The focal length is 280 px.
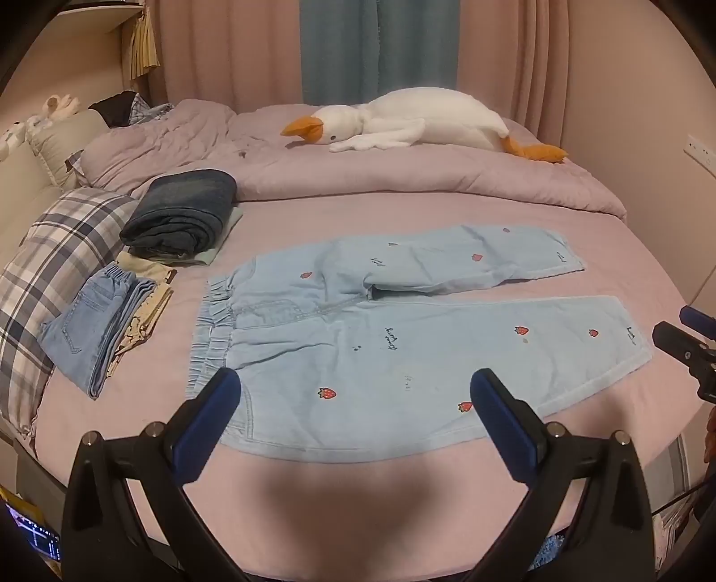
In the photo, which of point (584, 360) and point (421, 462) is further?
point (584, 360)

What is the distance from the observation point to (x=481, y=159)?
59.7 cm

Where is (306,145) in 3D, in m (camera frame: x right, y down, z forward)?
(-0.148, -0.410, 0.683)

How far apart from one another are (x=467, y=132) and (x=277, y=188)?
544 mm

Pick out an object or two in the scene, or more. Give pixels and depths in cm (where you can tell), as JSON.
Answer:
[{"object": "plaid pillow", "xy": [58, 269]}, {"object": "white goose plush", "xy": [403, 121], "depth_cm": 64.5}, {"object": "rumpled duvet", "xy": [358, 179], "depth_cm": 56.6}]

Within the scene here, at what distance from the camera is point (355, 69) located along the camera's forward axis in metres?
0.947

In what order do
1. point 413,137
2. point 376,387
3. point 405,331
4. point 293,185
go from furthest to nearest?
1. point 413,137
2. point 293,185
3. point 405,331
4. point 376,387

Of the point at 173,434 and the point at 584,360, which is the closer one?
the point at 173,434

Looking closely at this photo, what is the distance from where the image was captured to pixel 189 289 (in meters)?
0.388

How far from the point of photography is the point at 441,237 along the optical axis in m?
0.449

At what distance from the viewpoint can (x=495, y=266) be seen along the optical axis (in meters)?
0.392

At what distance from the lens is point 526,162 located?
0.619 m

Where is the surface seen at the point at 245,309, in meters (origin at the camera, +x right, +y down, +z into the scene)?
(-0.152, 0.024, 0.348)

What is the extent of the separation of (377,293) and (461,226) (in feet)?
0.820

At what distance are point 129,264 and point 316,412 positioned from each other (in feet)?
1.477

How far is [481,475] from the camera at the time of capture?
200mm

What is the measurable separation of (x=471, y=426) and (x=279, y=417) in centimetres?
19.6

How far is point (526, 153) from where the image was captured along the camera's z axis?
0.670 metres
